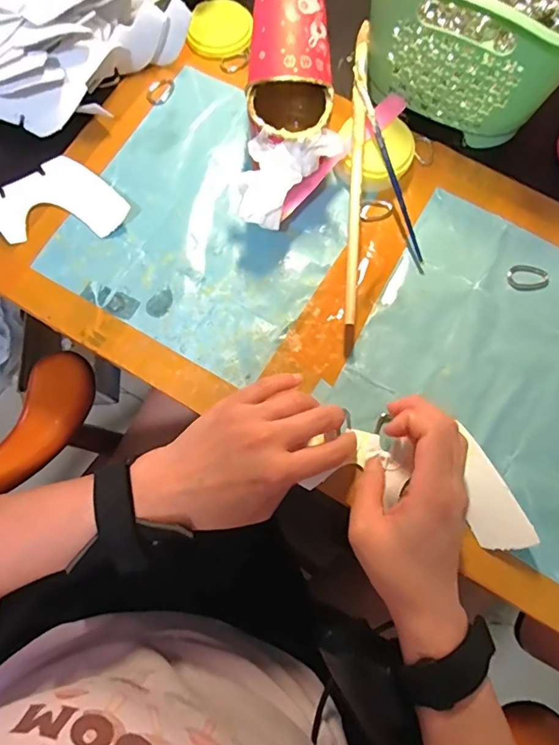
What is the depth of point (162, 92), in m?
0.436
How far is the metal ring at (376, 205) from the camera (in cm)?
41.0
